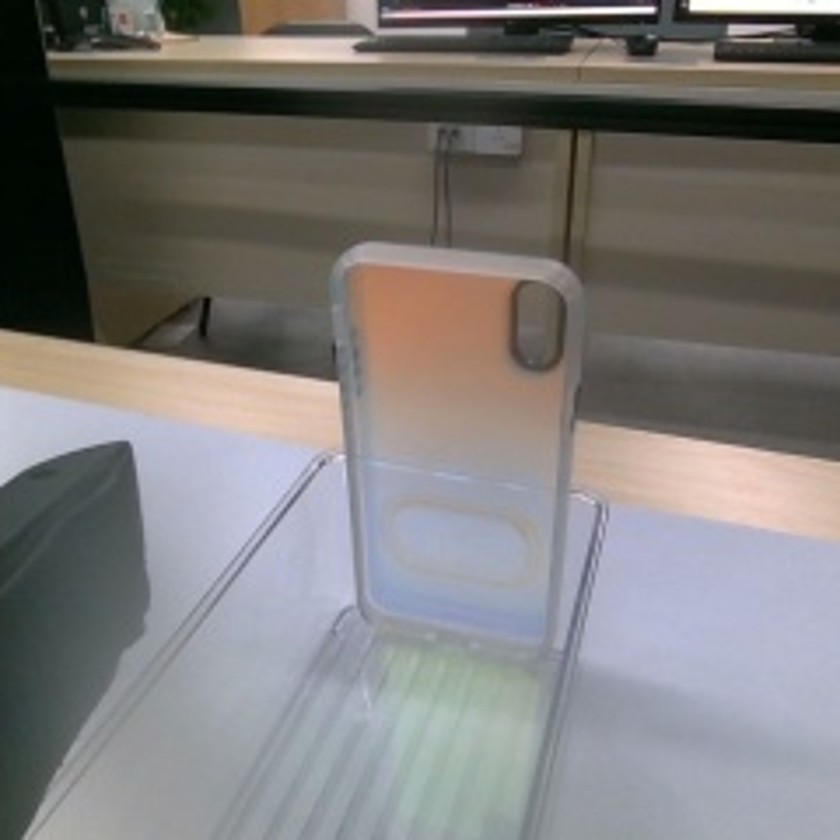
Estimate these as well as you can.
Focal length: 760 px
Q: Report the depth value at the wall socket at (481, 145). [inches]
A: 54.4 in
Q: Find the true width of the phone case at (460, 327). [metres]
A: 0.073 m
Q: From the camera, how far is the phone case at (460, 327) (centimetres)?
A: 22.0 cm
